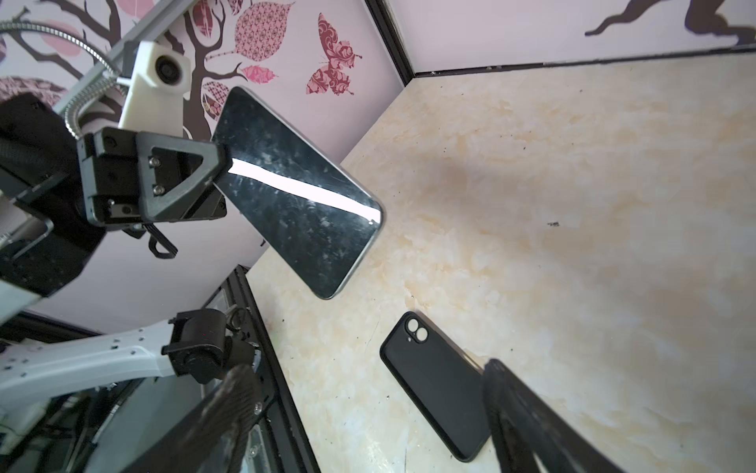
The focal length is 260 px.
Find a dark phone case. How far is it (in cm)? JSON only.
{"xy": [442, 383], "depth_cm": 30.5}
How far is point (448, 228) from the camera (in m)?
0.421
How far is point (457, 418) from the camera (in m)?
0.281
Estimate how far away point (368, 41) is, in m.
0.739
